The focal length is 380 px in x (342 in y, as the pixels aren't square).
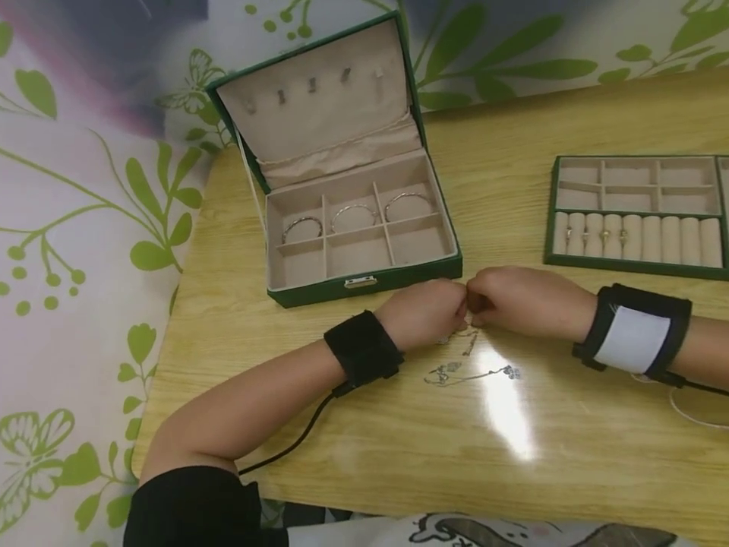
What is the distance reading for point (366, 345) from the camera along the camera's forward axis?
331mm

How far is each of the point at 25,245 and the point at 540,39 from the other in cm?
60.0

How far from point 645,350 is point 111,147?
591mm

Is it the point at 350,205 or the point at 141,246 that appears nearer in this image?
the point at 141,246

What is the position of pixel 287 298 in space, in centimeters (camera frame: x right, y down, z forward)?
(-10.1, 3.6, 48.8)

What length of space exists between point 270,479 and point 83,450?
205 millimetres

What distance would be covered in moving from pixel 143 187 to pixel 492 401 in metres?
0.516

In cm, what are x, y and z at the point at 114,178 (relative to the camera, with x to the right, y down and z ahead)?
(-31.2, -13.3, 44.5)

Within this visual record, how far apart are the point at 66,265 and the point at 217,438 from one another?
25.4 cm

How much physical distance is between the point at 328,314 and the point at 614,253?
319mm

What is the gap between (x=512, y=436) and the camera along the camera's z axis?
0.386 m

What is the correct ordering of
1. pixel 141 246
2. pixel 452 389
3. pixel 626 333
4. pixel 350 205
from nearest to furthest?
1. pixel 626 333
2. pixel 452 389
3. pixel 141 246
4. pixel 350 205

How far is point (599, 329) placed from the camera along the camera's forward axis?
320 millimetres

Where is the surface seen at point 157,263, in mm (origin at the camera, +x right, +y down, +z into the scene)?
(-285, -16, 499)

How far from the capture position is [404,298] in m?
0.378

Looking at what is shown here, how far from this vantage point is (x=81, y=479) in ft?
1.225

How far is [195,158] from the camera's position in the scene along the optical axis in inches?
24.03

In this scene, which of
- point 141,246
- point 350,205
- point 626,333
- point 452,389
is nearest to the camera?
point 626,333

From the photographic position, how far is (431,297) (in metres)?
0.377

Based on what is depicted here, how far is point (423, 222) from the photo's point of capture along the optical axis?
497mm

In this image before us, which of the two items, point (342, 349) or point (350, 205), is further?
point (350, 205)

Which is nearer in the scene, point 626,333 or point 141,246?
point 626,333

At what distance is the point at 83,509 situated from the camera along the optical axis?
1.218 feet
